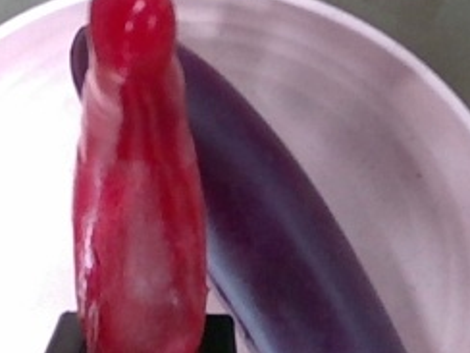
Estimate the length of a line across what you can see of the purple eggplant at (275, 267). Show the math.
Actual span ≈ 3.4 cm
Endpoints: (224, 298), (340, 229)
Span in the image = √((340 − 224)² + (298 − 229)²) = 135 px
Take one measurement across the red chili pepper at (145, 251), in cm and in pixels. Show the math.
Actual span ≈ 2.5 cm
Endpoints: (76, 254), (205, 250)
Span in the image = √((205 − 76)² + (254 − 250)²) = 129 px
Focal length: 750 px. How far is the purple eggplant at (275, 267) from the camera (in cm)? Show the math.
Depth = focal length × actual span / span in the image = 750 × 3.4 / 135 = 18.9 cm
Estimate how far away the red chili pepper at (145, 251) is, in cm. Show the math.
Depth = focal length × actual span / span in the image = 750 × 2.5 / 129 = 14.5 cm
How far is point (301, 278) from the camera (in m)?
0.179
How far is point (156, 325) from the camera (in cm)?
14.1
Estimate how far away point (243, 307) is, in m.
0.186
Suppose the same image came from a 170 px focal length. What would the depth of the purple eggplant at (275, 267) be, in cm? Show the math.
Depth = focal length × actual span / span in the image = 170 × 3.4 / 135 = 4.3 cm
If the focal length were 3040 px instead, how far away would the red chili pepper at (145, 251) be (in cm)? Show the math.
Depth = focal length × actual span / span in the image = 3040 × 2.5 / 129 = 58.9 cm
